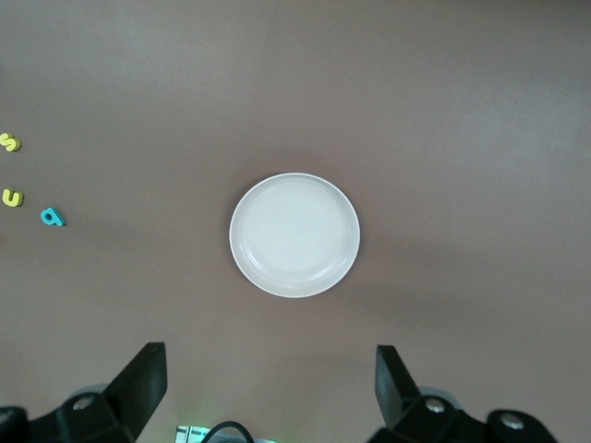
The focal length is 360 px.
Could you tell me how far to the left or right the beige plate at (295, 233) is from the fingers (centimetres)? Just about 1.2 cm to the right.
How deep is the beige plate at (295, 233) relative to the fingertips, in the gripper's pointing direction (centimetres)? 40.1 cm from the fingertips.
